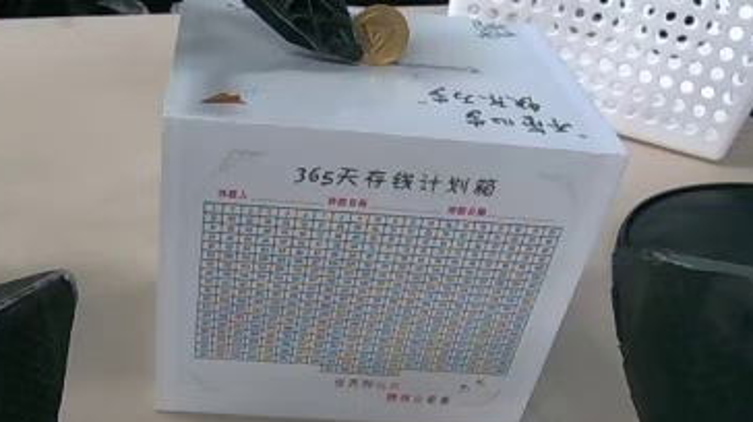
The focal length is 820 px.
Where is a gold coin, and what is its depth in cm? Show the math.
Pixel: (381, 25)
Opposite edges: (376, 7), (392, 63)
Apparent span = sqrt((392 - 376)^2 + (63 - 7)^2) = 58 px
True span ≈ 2.3 cm
Depth = focal length * true span / apparent span = 820 * 2.3 / 58 = 32.5 cm
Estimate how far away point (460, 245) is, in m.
0.297
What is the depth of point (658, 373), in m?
0.088
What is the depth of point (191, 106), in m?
0.280
